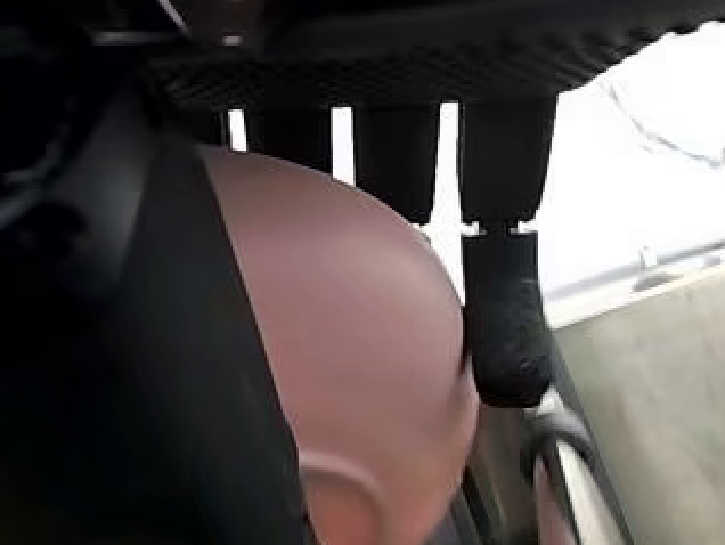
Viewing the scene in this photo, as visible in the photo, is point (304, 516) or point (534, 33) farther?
point (304, 516)

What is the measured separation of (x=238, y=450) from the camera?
0.205 feet

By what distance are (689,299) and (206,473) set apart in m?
0.175

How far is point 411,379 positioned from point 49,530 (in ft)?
0.216

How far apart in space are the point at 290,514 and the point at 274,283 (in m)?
0.033

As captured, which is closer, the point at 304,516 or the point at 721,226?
the point at 304,516

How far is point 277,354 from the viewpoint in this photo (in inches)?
3.80

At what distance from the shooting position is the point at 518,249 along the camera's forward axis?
0.120 metres

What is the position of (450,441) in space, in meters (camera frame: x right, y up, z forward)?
(0.015, -0.030, 0.122)

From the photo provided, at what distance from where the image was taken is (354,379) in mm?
103

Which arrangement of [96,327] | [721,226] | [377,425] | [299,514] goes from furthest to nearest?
[721,226] > [377,425] > [299,514] > [96,327]

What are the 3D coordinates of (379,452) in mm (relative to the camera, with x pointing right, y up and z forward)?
(2, -29, 110)

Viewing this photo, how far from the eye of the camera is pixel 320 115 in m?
0.109

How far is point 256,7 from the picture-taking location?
0.053 metres

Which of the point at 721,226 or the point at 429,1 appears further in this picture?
the point at 721,226

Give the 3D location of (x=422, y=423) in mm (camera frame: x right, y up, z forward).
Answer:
(10, -25, 114)

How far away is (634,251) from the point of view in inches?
14.23

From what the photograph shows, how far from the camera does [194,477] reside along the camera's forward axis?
0.057 m

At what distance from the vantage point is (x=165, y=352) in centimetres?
5.4

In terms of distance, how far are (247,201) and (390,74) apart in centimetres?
2.8

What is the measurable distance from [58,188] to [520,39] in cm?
4.0

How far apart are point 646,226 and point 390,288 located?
294 millimetres

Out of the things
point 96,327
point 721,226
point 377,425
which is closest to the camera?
point 96,327
